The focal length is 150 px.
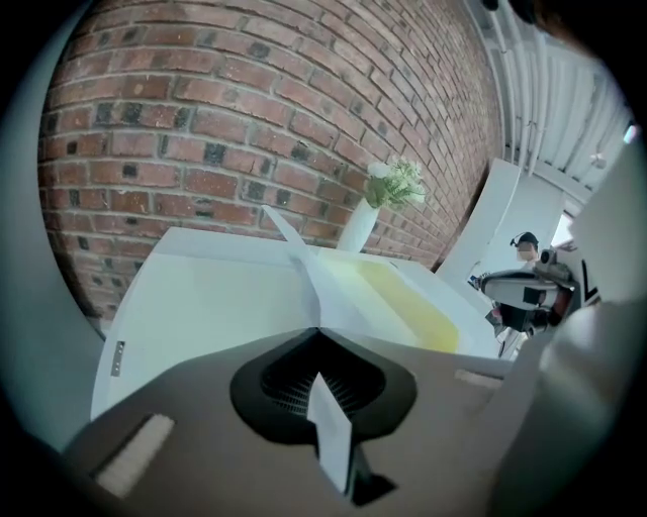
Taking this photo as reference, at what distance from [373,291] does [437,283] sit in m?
0.627

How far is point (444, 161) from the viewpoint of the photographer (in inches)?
21.49

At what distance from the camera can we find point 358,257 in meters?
0.369

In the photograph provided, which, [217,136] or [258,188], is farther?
[258,188]

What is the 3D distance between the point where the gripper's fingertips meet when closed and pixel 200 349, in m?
0.139

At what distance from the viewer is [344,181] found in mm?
397

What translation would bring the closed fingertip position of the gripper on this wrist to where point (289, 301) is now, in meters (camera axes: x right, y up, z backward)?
(-0.058, -0.020, -0.125)

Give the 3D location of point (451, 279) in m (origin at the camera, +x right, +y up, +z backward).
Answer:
(1.113, -0.202, -1.062)

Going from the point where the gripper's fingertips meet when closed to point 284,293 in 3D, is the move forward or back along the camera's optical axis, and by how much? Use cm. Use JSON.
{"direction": "forward", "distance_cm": 13.3}

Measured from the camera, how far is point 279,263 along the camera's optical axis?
1.049 feet

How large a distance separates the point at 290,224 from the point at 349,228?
0.162 meters

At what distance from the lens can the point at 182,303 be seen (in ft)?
0.479

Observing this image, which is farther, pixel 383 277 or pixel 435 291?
pixel 435 291

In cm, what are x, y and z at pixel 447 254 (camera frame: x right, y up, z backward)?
(139.3, 0.7, -140.0)

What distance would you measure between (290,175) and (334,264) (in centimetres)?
23.2

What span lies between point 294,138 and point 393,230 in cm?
54.4

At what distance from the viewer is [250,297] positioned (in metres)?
0.205

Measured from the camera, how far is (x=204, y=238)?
0.275 m

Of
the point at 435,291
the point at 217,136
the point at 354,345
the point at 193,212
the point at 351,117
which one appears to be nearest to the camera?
the point at 354,345

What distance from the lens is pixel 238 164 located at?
26.2 centimetres

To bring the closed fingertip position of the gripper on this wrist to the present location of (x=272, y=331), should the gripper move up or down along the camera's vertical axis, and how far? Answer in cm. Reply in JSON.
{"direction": "down", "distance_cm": 4.2}

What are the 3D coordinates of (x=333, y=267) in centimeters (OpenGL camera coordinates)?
(2.8, -2.7, -35.5)

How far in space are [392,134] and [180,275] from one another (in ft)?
2.028

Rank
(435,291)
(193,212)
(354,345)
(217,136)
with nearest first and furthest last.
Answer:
(354,345) < (217,136) < (193,212) < (435,291)

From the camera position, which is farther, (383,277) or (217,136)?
(383,277)

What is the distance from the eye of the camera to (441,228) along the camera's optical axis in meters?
0.924

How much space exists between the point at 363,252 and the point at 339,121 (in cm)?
47.1
